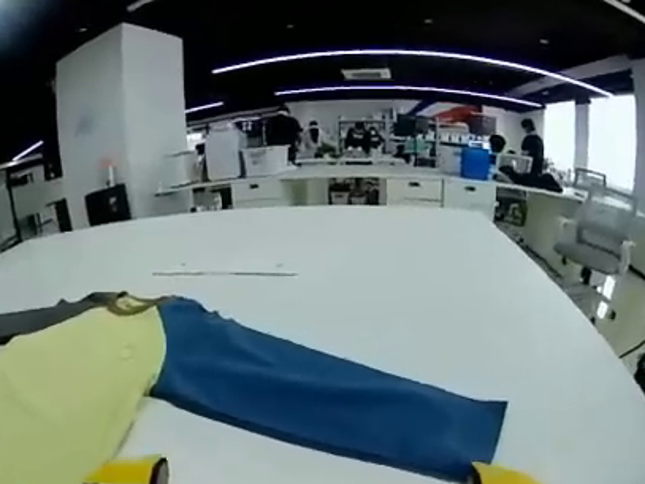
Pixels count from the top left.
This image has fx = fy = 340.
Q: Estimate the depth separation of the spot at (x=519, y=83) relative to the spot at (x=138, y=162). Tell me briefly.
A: 270 cm behind.
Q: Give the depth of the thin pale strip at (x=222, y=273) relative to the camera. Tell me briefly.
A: Approximately 57 cm.
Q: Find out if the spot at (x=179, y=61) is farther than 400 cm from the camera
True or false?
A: false
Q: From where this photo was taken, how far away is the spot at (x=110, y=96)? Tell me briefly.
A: Approximately 234 cm.
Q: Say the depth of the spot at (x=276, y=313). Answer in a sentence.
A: Its depth is about 42 cm.
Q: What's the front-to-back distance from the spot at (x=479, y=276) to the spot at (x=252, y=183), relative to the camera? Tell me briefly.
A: Roughly 192 cm farther from the camera.
